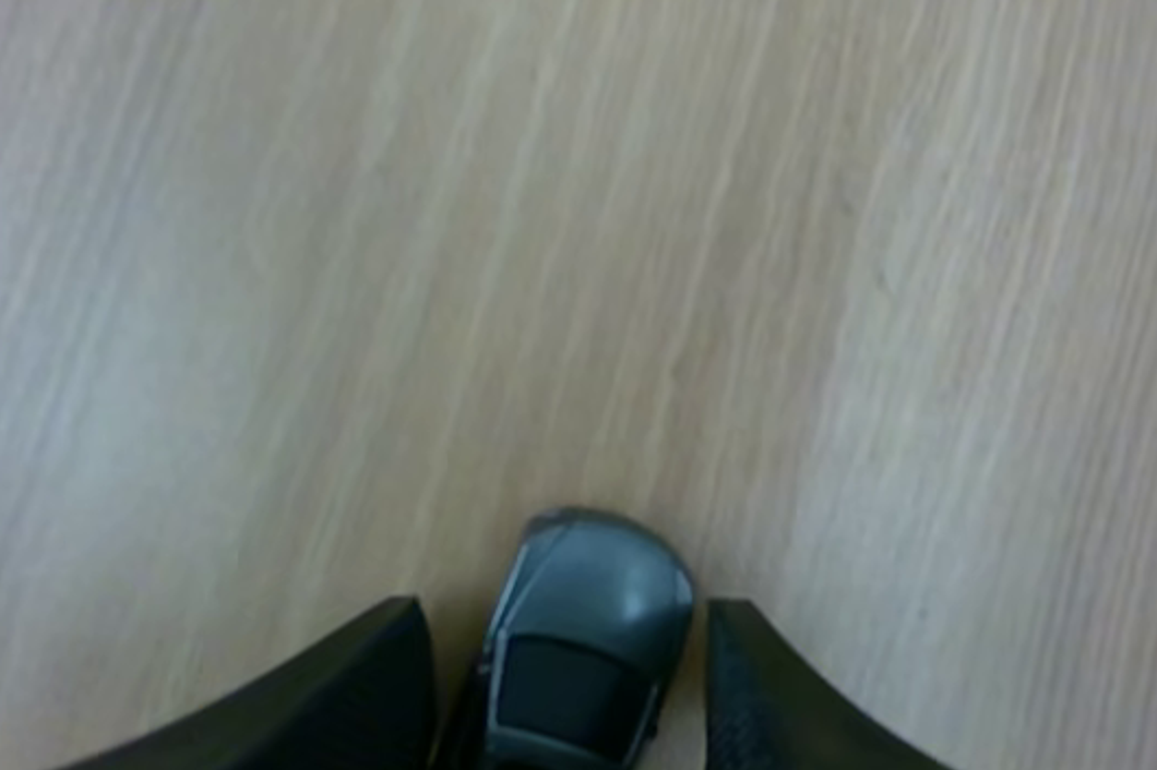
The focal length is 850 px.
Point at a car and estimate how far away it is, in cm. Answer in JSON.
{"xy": [586, 668], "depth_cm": 10.8}
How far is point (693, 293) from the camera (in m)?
0.131
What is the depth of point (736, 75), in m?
0.133
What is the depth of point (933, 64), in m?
0.138
